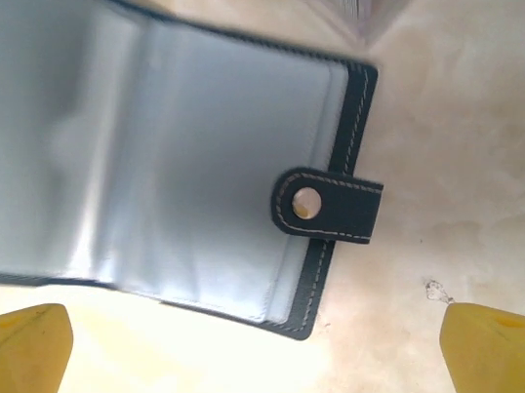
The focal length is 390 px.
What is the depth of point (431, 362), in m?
0.151
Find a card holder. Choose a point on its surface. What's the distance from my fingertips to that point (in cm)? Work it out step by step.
Where the fingertips would meet: pixel (257, 322), depth ≈ 9.3 cm
Card holder: pixel (235, 135), depth ≈ 13.4 cm
Ahead = object depth − fingertip depth = 13.4 − 9.3 = 4.1 cm
Right of the fingertips ≈ -0.7 cm
Down from the fingertips ≈ -5.0 cm
Total distance = √(ahead² + right² + down²) = √(4.1² + (-0.7)² + (-5.0)²) = 6.5 cm
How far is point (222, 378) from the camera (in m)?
0.150
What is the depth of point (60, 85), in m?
0.129
